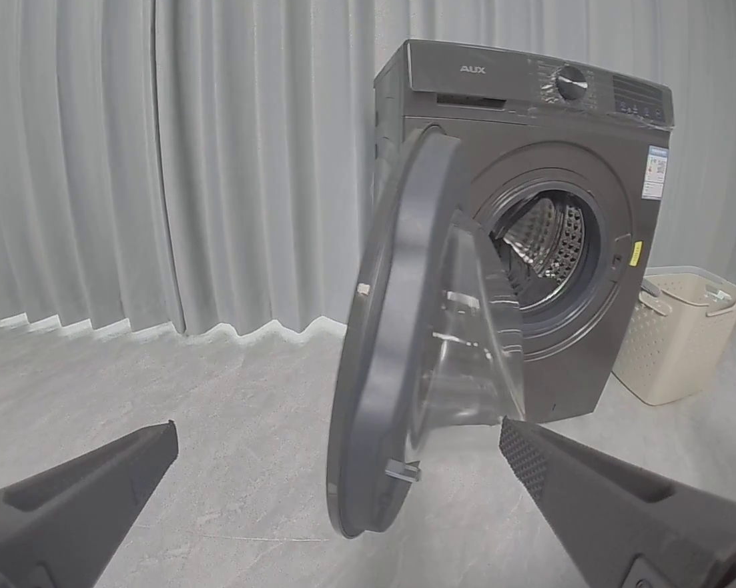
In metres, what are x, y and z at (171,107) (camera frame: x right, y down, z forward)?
(-0.577, -0.549, 0.832)

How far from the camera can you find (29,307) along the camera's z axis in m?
1.048

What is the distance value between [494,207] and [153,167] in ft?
3.167

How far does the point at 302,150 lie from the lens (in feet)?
3.263

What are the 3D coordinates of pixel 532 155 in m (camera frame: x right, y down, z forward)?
(0.298, -0.239, 0.562)

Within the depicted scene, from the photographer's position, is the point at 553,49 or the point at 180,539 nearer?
the point at 180,539

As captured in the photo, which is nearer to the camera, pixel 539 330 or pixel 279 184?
pixel 539 330

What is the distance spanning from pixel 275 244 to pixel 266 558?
0.881 m

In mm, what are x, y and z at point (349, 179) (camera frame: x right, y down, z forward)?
(-55, -352, 1030)

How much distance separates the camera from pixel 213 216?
103.9 cm

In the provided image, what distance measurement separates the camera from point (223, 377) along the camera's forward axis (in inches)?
39.76

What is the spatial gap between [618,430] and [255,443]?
3.177 ft

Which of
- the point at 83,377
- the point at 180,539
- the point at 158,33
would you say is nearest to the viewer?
the point at 180,539

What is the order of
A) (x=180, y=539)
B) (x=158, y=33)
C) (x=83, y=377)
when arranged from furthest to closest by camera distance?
(x=83, y=377), (x=158, y=33), (x=180, y=539)

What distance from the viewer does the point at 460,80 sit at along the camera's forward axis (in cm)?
48.3

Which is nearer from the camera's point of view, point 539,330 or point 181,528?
point 181,528

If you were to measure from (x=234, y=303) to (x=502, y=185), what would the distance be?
37.18 inches

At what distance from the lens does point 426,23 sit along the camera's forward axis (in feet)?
2.748

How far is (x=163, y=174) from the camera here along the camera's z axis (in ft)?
2.989

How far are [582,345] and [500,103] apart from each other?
577mm

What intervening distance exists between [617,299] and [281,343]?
3.324 feet

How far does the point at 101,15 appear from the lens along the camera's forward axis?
25.59 inches

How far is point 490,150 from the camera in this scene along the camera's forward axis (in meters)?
0.544
